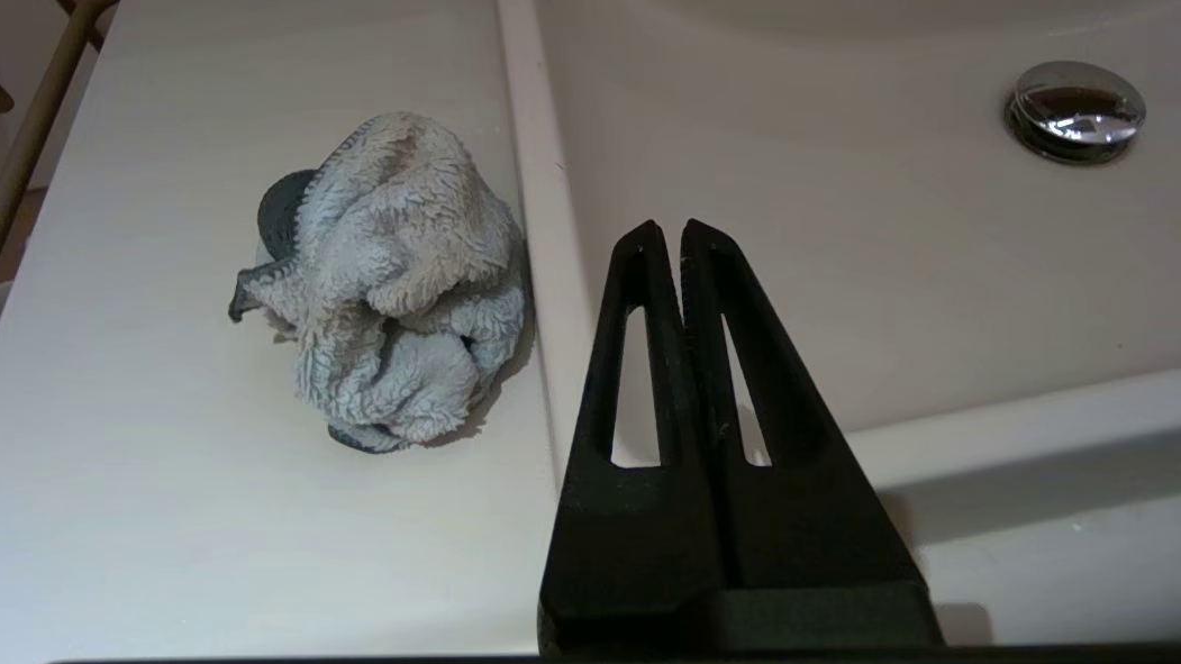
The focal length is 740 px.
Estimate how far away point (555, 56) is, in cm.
28.5
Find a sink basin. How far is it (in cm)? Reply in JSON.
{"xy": [780, 24], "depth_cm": 42.2}
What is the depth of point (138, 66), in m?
0.396
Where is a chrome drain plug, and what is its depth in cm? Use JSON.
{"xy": [1074, 110], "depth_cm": 37.5}
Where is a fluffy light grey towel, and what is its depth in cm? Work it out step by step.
Location: (390, 293)
Edge pixels: (310, 402), (480, 178)
Span in pixels = sqrt((480 - 310)^2 + (402 - 178)^2) = 281 px
Actual span ≈ 8.7 cm
Depth = focal length * actual span / span in pixels = 740 * 8.7 / 281 = 22.9 cm
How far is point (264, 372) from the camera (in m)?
0.275
